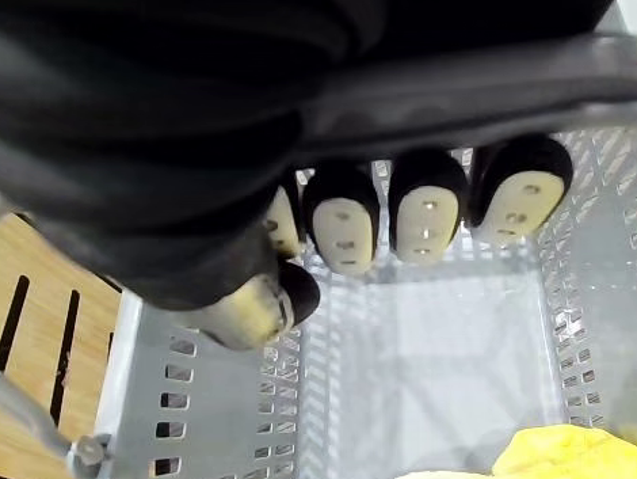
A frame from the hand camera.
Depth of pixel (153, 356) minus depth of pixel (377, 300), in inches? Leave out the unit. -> -6.5
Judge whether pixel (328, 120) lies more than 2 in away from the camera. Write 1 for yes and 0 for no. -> 1
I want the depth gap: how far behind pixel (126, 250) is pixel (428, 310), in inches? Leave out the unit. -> 10.9
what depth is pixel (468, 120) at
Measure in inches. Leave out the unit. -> 2.6
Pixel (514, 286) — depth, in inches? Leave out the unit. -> 12.8
